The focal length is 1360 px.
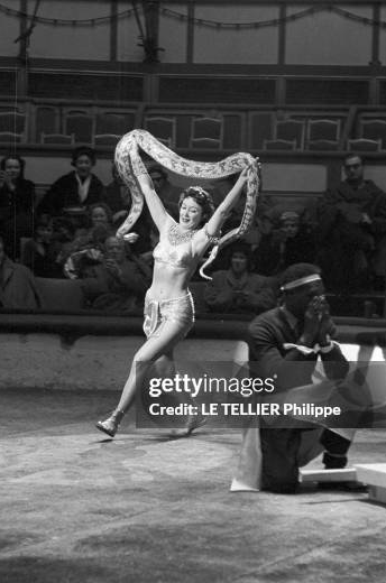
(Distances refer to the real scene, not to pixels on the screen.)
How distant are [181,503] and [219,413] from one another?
12.6ft

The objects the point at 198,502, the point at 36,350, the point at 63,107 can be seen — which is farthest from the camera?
the point at 63,107

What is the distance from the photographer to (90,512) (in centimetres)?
749

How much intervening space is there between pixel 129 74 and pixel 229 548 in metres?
11.8

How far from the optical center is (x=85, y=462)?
9.26 meters

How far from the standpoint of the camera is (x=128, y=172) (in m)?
11.6

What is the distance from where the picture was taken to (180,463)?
30.6ft

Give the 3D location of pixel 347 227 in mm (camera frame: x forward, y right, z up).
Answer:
(14045, 1589, 664)

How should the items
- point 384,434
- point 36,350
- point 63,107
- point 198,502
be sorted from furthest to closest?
point 63,107 > point 36,350 > point 384,434 > point 198,502

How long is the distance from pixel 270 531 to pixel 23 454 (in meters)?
2.99

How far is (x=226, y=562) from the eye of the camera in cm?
636

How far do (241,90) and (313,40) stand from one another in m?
1.14

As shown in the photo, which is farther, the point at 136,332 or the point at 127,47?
the point at 127,47

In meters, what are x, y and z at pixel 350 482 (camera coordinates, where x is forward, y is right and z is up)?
(8.29, 0.96, -1.16)

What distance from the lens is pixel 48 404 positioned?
12.3 m

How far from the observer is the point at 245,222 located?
1182cm

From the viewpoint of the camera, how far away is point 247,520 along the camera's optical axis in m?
7.31

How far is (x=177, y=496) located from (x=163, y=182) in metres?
6.69

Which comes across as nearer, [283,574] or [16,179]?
[283,574]

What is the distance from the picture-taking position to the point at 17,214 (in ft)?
47.9

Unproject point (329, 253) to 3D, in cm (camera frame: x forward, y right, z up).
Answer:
(1395, 139, 38)

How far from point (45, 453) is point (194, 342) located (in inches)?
146

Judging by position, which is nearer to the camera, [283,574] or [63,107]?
[283,574]
